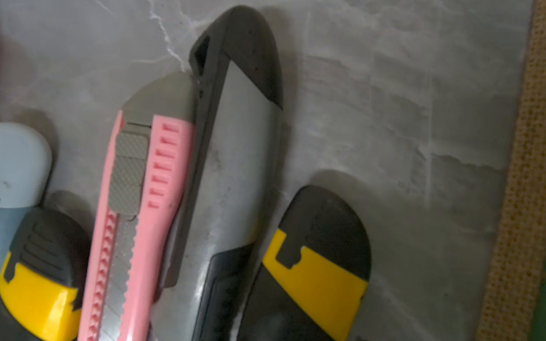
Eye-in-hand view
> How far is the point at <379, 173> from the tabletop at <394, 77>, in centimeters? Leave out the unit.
3.8
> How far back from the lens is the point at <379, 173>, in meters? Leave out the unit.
0.118
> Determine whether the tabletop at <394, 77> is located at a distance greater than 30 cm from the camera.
no
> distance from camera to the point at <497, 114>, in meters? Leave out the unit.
0.116
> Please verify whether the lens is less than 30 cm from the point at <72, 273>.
yes
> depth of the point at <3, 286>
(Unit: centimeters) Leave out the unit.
11.5
